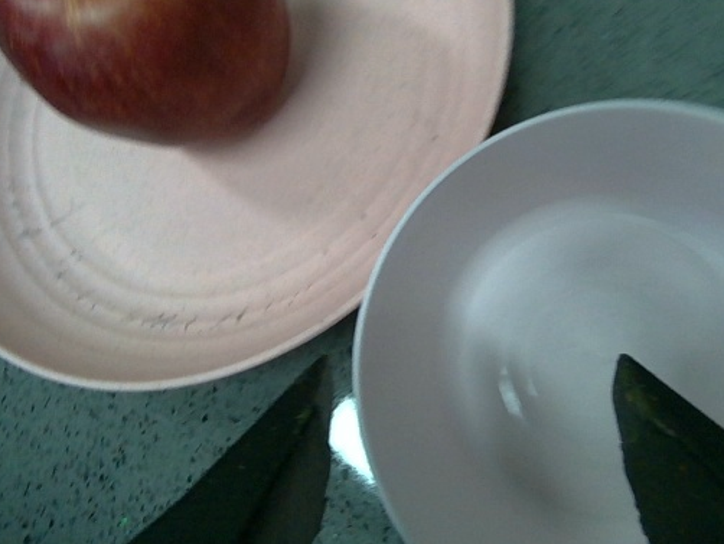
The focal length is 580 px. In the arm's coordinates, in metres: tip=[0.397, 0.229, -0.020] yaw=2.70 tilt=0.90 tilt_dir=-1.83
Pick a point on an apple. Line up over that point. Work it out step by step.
Apple: at (137, 9)
Where the gripper would land: (496, 404)
Gap right in the image ≈ -0.081 m
Gap up in the image ≈ 0.089 m
Image right, in the arm's axes = (cos(yaw), sin(yaw)) = (cos(2.70), sin(2.70)) = (-0.904, 0.427)
Image up, in the arm's axes = (-sin(yaw), cos(yaw)) = (-0.427, -0.904)
Move = gap right × image right + gap up × image up = -0.081 × (-0.904, 0.427) + 0.089 × (-0.427, -0.904) = (0.035, -0.115) m
New position = tip + move = (0.397, 0.229) + (0.035, -0.115) = (0.432, 0.114) m
Distance to move = √(0.035² + (-0.115)²) = 0.120 m
Lined up to begin with (within 0.02 m)? 0.120 ≥ 0.02, so no
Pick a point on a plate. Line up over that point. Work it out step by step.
Plate: at (121, 266)
Where the gripper would land: (496, 404)
Gap right in the image ≈ -0.134 m
Gap up in the image ≈ 0.047 m
Image right, in the arm's axes = (cos(yaw), sin(yaw)) = (cos(2.70), sin(2.70)) = (-0.904, 0.427)
Image up, in the arm's axes = (-sin(yaw), cos(yaw)) = (-0.427, -0.904)
Move = gap right × image right + gap up × image up = -0.134 × (-0.904, 0.427) + 0.047 × (-0.427, -0.904) = (0.101, -0.100) m
New position = tip + move = (0.397, 0.229) + (0.101, -0.100) = (0.498, 0.129) m
Distance to move = √(0.101² + (-0.100)²) = 0.142 m
Lined up to begin with (within 0.02 m)? 0.142 ≥ 0.02, so no
